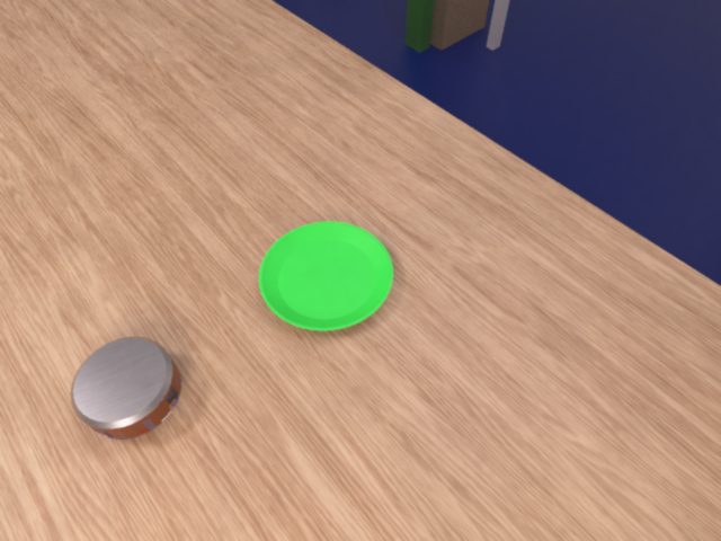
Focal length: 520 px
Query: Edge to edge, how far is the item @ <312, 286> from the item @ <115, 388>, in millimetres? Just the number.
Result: 99
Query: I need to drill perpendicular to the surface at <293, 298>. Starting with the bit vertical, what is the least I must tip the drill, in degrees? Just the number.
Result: 0
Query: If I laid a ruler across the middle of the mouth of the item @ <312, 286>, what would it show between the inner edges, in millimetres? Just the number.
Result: 131
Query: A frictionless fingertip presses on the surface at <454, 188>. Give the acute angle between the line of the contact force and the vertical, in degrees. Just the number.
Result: 0
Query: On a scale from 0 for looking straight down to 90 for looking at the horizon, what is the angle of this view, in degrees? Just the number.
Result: 36
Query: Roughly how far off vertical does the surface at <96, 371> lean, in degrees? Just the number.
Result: 90
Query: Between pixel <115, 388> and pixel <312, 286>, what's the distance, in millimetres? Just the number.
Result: 202
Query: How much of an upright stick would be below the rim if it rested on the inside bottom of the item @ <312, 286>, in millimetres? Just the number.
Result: 10
